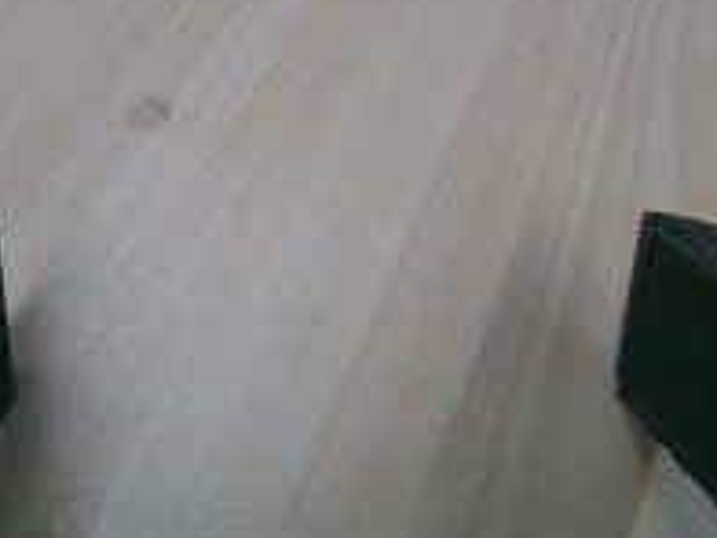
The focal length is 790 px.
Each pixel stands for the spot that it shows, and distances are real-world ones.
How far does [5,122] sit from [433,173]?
0.212 ft

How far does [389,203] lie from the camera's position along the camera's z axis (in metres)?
0.12

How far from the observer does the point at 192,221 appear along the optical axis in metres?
0.11

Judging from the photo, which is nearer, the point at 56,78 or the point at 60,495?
the point at 60,495

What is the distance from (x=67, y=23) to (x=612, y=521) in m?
0.10

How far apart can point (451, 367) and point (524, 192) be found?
1.17 inches

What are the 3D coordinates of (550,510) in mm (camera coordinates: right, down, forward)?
(22, 28, 101)

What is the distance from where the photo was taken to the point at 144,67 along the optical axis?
0.391 feet

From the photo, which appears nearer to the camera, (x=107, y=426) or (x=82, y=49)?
(x=107, y=426)

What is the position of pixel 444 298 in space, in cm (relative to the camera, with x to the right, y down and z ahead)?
(1.1, 0.4, 11.0)

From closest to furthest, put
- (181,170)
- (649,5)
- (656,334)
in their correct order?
(656,334), (181,170), (649,5)

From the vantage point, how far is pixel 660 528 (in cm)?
10.2

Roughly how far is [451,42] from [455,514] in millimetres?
73

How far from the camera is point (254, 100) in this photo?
12.0cm

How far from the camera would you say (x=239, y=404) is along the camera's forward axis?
0.10 m

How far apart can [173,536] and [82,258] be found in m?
0.04

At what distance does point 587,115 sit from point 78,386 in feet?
0.28

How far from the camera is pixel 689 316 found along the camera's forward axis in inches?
3.37

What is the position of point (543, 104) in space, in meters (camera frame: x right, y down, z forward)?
(0.028, -0.026, 0.126)

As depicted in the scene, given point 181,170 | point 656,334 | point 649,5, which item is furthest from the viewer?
point 649,5

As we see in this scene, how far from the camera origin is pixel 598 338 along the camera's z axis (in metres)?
0.11

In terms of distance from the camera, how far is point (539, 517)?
0.10 m

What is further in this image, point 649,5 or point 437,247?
point 649,5
